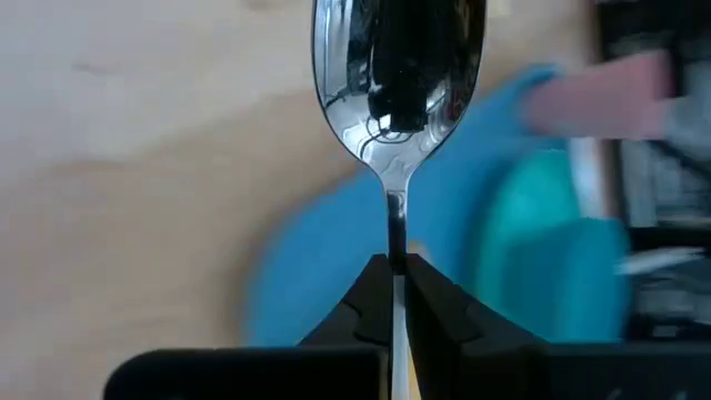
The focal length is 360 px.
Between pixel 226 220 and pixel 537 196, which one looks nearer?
pixel 226 220

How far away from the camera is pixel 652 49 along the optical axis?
20.86 inches

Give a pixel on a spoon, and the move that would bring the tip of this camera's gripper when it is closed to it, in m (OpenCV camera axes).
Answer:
[397, 77], offset (0.000, -0.053, -0.013)

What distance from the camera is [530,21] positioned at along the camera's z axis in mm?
425

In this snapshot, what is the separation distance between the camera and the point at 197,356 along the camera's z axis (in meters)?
0.04

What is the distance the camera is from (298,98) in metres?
0.23

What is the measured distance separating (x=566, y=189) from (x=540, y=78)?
136mm

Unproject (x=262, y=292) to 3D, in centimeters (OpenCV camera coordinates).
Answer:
(-5.8, 5.4, 21.9)

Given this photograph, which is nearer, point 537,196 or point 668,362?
point 668,362

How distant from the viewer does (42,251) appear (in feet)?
0.51

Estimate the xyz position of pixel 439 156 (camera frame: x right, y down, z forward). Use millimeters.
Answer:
(73, -43, 323)

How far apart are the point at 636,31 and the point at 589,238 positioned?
0.39m

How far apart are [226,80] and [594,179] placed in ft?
2.00

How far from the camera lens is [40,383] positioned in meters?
0.16

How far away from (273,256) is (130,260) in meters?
0.07

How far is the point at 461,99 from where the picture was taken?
0.336 feet

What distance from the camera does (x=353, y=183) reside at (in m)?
0.26

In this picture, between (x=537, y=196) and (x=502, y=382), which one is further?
(x=537, y=196)
